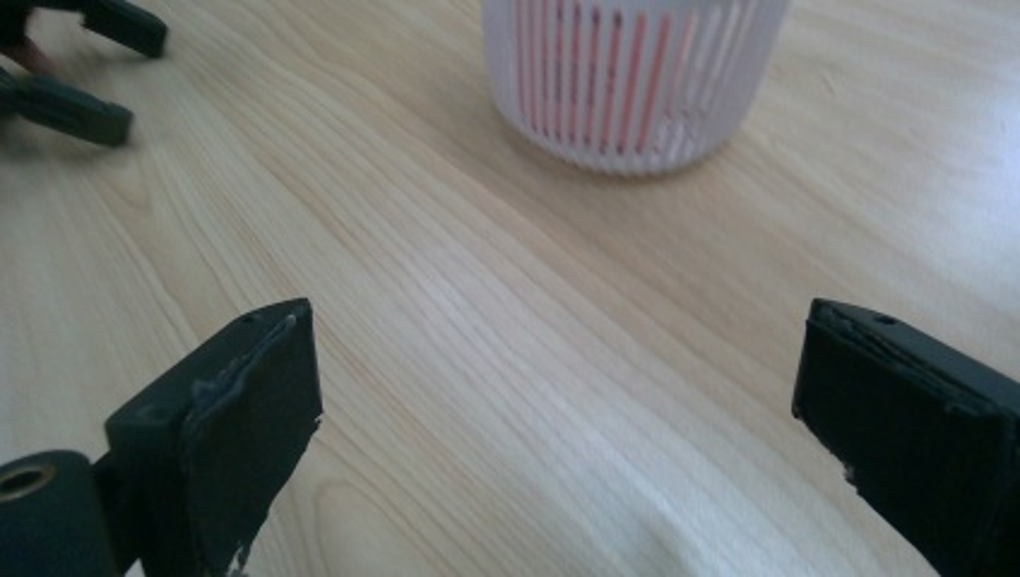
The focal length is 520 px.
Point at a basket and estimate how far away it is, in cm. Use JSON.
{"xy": [631, 75], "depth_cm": 18.1}
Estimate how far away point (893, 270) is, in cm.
19.4
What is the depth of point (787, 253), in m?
0.202
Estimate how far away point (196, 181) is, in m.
0.255
